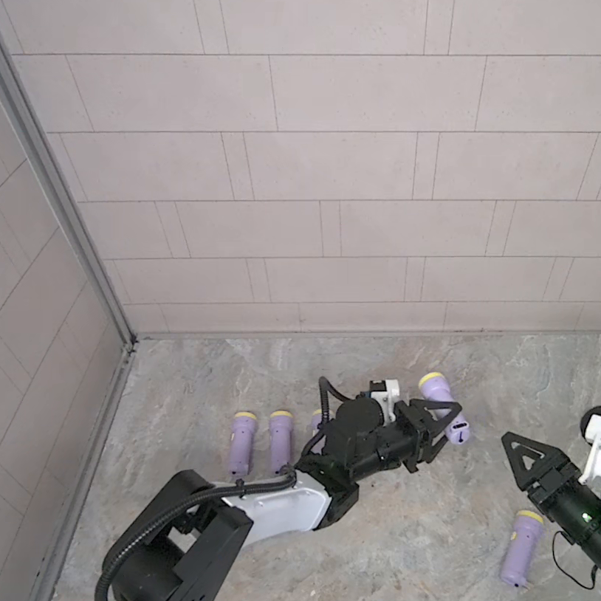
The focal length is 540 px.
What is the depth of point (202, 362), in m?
1.153
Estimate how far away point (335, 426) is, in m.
0.675
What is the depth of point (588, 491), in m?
0.635
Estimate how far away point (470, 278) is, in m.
1.146
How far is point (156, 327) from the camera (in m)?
1.223
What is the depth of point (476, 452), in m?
1.022
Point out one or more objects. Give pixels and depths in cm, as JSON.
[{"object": "purple flashlight", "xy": [245, 421], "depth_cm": 100.4}]
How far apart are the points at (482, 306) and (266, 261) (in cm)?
47.5
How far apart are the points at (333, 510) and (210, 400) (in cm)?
50.4
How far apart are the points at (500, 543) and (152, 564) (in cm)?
60.2
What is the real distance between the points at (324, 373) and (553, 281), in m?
0.520
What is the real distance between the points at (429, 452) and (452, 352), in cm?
45.3
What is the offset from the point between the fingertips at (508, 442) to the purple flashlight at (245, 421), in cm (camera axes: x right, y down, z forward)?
-40.7, -0.3, 29.4
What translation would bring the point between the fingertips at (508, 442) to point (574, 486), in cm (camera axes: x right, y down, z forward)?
5.7, 4.2, -7.7
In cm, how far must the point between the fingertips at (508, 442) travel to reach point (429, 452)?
11.7
